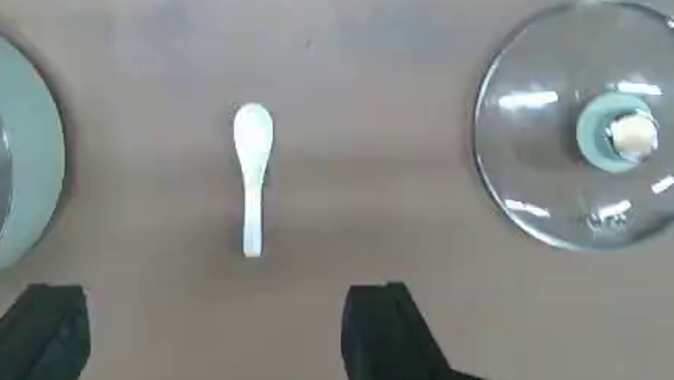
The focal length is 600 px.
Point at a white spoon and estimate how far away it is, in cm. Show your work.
Location: (251, 124)
Opposite edges: (253, 104), (253, 256)
Apparent size = 256 − 104 = 152 px
Real size ≈ 14.2 cm
Depth = focal length × real size / apparent size = 600 × 14.2 / 152 = 56.1 cm
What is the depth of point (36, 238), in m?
0.54
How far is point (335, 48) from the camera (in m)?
0.56
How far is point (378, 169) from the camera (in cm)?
56.7
